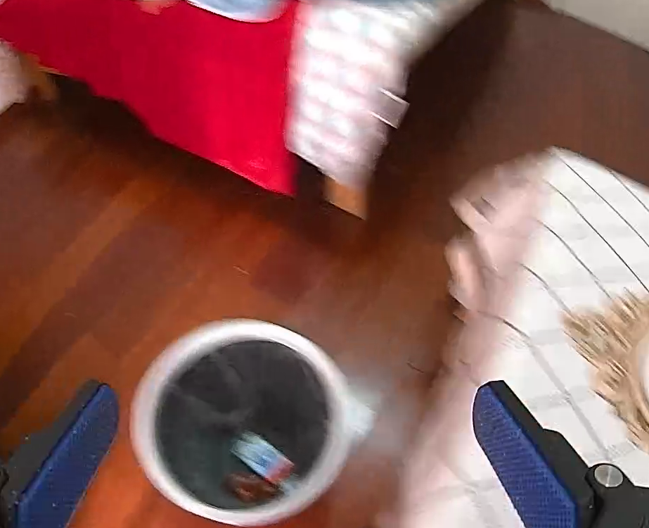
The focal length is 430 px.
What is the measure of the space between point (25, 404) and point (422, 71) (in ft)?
5.11

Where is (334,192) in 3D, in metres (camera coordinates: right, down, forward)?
(0.023, -0.164, 0.981)

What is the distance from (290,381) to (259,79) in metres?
0.55

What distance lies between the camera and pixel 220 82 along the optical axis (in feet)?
2.67

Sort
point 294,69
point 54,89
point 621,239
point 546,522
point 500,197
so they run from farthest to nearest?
point 54,89 → point 294,69 → point 500,197 → point 621,239 → point 546,522

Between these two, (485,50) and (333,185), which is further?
(485,50)

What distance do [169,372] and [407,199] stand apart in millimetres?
728

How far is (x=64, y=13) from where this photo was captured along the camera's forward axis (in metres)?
0.91

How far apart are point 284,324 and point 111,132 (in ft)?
3.00

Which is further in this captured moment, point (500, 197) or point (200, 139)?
point (200, 139)

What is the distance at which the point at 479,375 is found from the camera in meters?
0.35

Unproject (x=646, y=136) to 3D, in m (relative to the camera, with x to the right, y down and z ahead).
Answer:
(1.246, -0.475, 1.258)

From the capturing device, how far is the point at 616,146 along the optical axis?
120.1 centimetres

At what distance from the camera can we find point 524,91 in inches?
53.62

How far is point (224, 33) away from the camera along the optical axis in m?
0.73

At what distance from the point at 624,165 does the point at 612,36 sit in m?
1.39

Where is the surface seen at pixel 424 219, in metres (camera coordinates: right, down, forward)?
(0.238, -0.105, 1.000)

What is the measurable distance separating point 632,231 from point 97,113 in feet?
5.08

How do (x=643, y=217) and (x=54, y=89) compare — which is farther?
(x=54, y=89)

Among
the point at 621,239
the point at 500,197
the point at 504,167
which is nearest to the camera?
the point at 621,239

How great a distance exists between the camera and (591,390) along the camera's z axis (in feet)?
1.01

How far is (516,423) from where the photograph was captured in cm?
8.8

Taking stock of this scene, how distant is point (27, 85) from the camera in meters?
1.33
